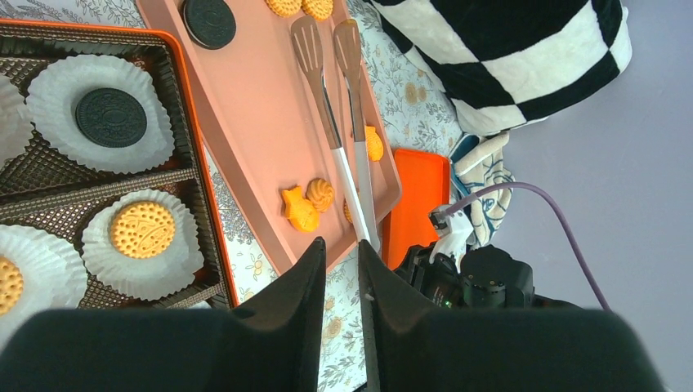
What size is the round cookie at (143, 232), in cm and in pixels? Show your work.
True size ≈ 4.7 cm
Edge pixels: (143, 202), (143, 258)
Size in the image = 258 − 202 = 56 px
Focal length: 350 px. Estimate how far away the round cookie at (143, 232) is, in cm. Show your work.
Distance = focal length × true size ÷ size in the image = 350 × 4.7 ÷ 56 = 29.4 cm
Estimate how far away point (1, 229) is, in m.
0.223
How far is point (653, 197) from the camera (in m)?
0.653
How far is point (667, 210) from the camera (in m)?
0.642
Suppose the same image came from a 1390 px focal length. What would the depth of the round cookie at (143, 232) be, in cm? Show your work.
Distance = focal length × true size ÷ size in the image = 1390 × 4.7 ÷ 56 = 116.7 cm
